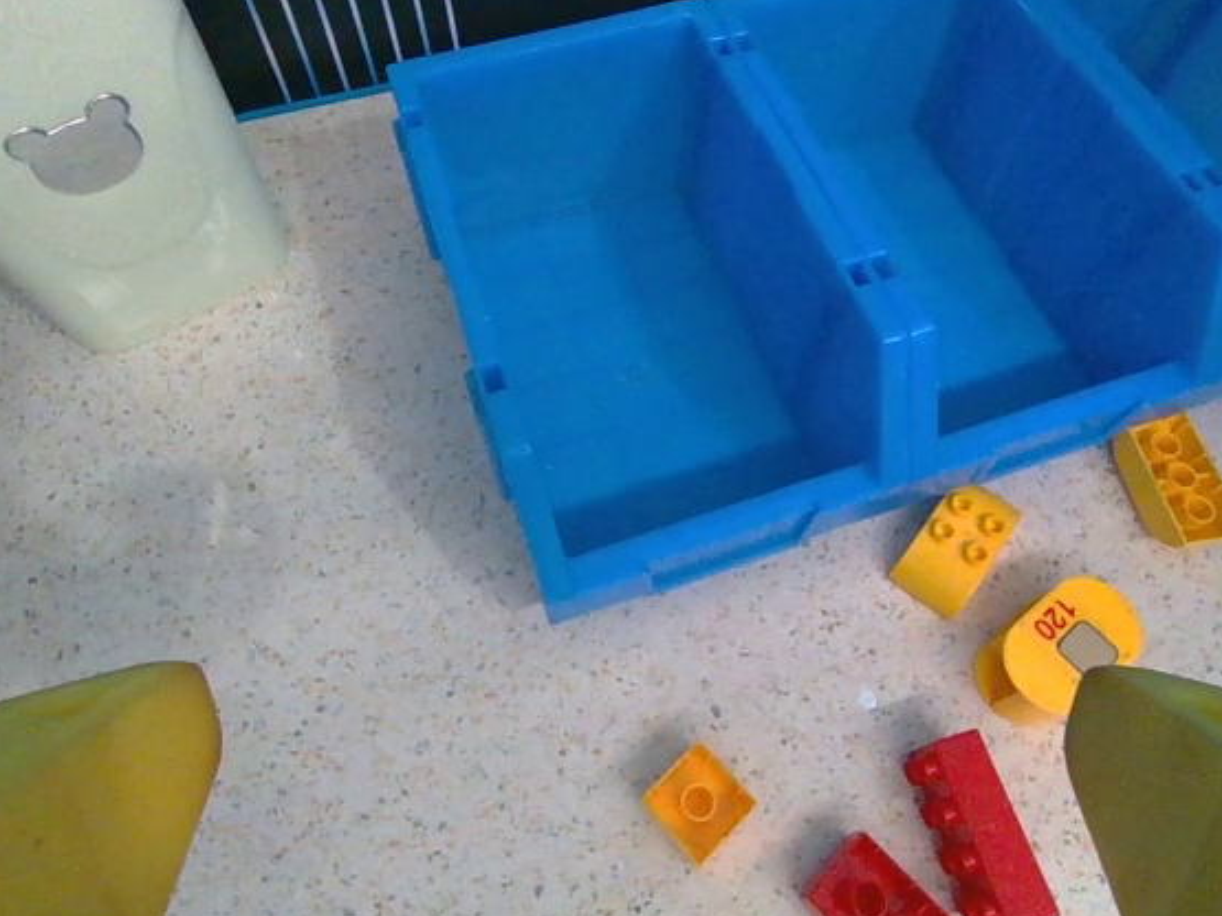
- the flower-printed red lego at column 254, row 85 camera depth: Not in the image.
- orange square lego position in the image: column 701, row 800
